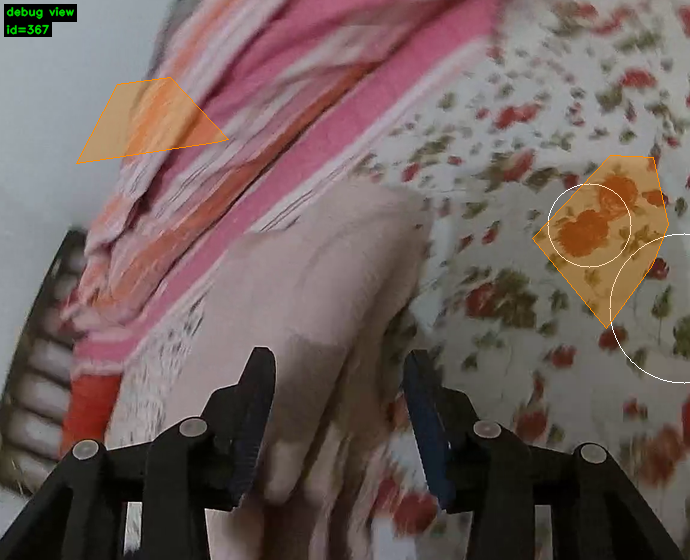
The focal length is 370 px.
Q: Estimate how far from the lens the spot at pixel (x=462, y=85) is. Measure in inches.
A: 9.3
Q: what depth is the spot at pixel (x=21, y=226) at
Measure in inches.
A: 37.2
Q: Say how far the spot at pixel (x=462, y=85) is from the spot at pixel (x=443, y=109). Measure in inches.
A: 1.0
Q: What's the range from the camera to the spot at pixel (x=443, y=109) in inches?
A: 9.6
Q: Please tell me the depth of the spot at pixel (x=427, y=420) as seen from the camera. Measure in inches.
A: 3.5
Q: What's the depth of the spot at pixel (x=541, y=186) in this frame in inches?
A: 6.0
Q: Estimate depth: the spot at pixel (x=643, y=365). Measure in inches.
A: 3.3
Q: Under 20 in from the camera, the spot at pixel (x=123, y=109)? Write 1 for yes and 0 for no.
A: 0
